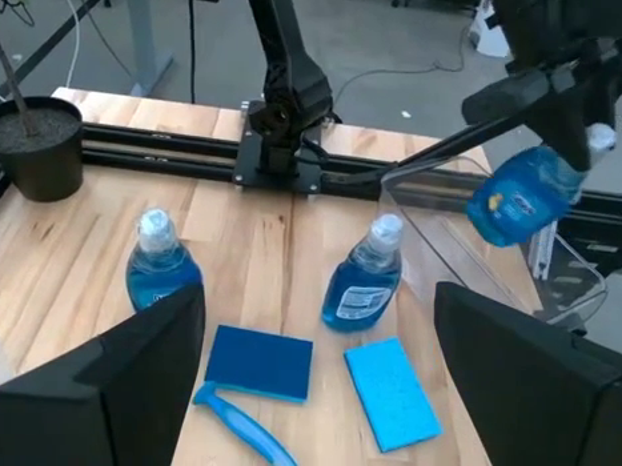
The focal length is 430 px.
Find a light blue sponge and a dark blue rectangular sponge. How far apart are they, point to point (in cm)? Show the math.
Light blue sponge: pixel (401, 414), depth ≈ 42.1 cm
Dark blue rectangular sponge: pixel (259, 365), depth ≈ 44.1 cm
Difference across the image ≈ 14.7 cm
Depth difference = 44.1 − 42.1 = 2.0 cm
Total distance = √(difference across the image² + depth difference²) = √(14.7² + 2.0²) = 14.8 cm
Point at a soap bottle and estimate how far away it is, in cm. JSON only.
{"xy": [528, 195], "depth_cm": 41.2}
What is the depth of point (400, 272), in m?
0.43
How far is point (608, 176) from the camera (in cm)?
224.0
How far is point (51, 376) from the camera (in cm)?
6.3
